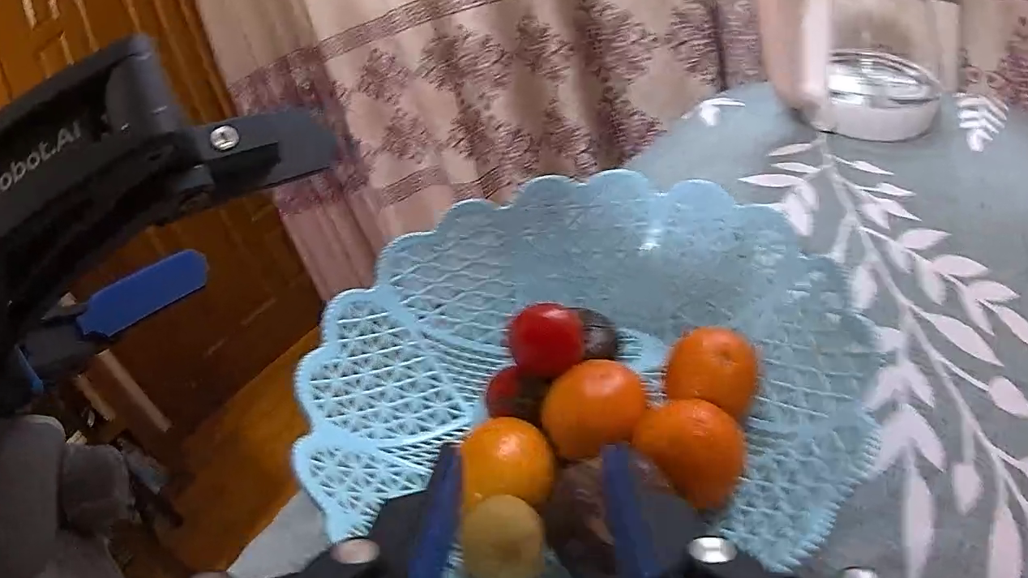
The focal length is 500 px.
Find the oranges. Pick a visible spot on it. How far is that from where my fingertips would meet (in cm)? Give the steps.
Where the fingertips would meet: pixel (537, 466), depth ≈ 12.9 cm
Oranges: pixel (593, 407), depth ≈ 17.4 cm
Forward = object depth − fingertip depth = 17.4 − 12.9 = 4.5 cm
Right of the fingertips ≈ 2.0 cm
Down from the fingertips ≈ -0.9 cm
Straight-line distance = √(forward² + right² + down²) = √(4.5² + 2.0² + (-0.9)²) = 5.0 cm
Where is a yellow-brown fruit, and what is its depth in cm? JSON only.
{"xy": [503, 542], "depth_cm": 13.6}
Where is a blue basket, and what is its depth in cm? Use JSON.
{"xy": [409, 354], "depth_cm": 22.9}
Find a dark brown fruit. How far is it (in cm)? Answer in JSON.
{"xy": [587, 524], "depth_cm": 13.3}
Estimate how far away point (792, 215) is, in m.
0.273
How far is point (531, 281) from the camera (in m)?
0.259
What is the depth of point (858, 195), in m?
0.271
